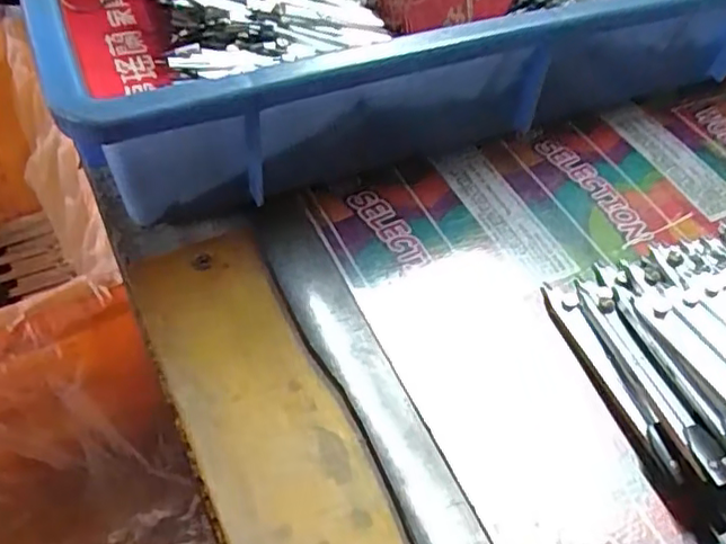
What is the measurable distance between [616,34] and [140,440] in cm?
44.2

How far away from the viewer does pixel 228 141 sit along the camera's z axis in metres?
0.280

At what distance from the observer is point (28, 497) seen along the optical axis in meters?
0.553

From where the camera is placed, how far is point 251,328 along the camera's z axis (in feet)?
0.929

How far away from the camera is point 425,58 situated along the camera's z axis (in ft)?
0.935

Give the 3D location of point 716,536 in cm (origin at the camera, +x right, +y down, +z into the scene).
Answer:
(12.4, 9.2, 23.7)

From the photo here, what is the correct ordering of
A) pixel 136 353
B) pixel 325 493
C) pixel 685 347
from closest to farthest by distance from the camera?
pixel 325 493 → pixel 685 347 → pixel 136 353

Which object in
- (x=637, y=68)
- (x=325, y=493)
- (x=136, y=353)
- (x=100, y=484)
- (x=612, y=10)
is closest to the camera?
(x=325, y=493)

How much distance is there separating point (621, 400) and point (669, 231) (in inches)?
4.32

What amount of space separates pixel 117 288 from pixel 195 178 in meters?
0.177

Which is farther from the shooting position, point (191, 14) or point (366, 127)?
point (191, 14)

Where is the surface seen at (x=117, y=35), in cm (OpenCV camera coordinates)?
(-14.4, -14.0, 40.3)

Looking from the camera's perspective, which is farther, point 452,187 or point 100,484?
point 100,484

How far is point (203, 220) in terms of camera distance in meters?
0.321

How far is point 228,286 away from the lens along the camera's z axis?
0.296m

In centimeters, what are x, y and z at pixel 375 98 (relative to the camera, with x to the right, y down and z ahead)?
(0.6, -7.6, 29.6)

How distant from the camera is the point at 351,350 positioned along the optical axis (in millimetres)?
272

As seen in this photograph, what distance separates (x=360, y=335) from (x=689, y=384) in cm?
13.1

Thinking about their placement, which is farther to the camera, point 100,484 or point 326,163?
point 100,484

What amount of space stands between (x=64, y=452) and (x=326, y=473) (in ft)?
1.119

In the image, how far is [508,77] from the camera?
0.325 m

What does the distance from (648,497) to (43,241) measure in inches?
26.86

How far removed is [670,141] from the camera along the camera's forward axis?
37.3cm
